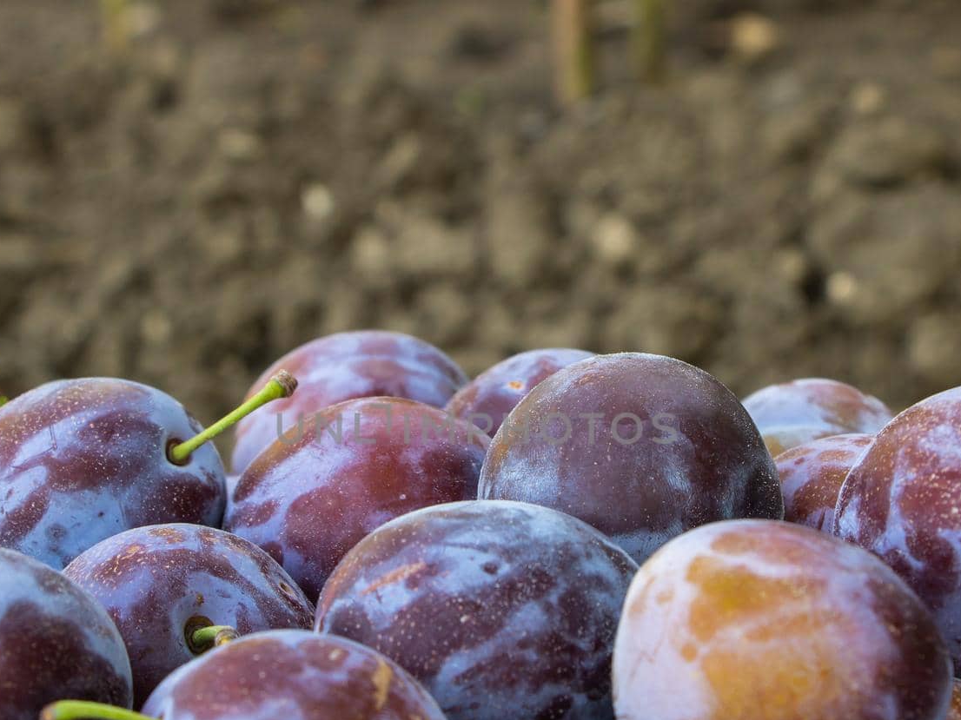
Can u tell how long the plum stem at (236, 414) is
Report lengths in mm. Reply in plain English. That's around 22 mm.
What is the distance between the camera and the dark purple plum at (778, 667) in mm? Reply in plain English. 228 mm.
I'd like the distance from the camera to the plum stem at (236, 414). Report lengths in mm. Reply in plain English. The camera is 300 mm from the plum stem at (236, 414).
